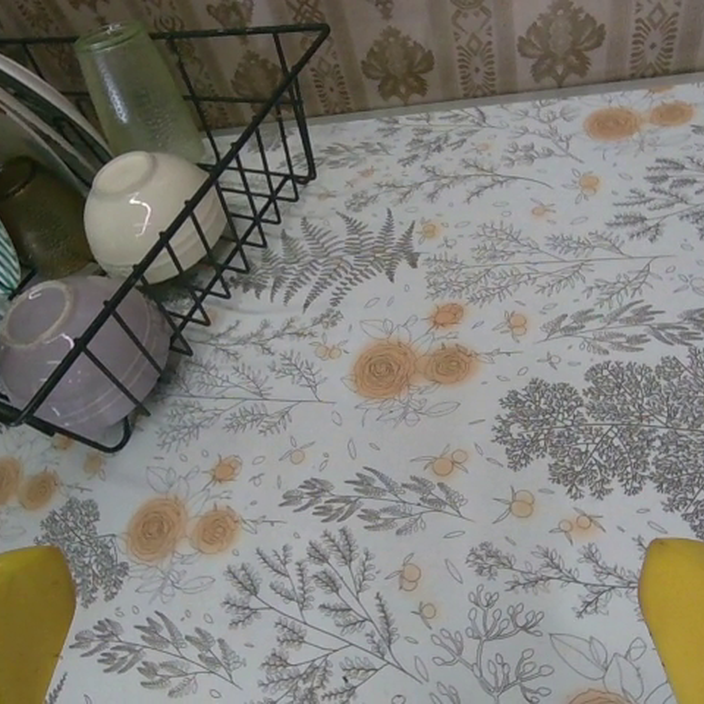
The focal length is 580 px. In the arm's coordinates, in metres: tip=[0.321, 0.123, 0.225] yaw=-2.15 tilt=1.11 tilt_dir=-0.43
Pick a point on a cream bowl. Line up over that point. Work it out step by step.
Cream bowl: pixel (147, 211)
Spot straight below the gripper: (487, 702)
Offset right in the image ≈ -0.186 m
Offset up in the image ≈ 0.305 m
Image right, in the arm's axes = (cos(yaw), sin(yaw)) = (cos(-2.15), sin(-2.15)) = (-0.547, -0.837)
Image up, in the arm's axes = (-sin(yaw), cos(yaw)) = (0.837, -0.547)
Move = offset right × image right + offset up × image up = -0.186 × (-0.547, -0.837) + 0.305 × (0.837, -0.547) = (0.357, -0.011) m
New position = tip + move = (0.321, 0.123) + (0.357, -0.011) = (0.678, 0.112) m
Distance to move = √(0.357² + (-0.011)²) = 0.357 m
Lined up before moving (within 0.02 m)? 0.357 ≥ 0.02, so no
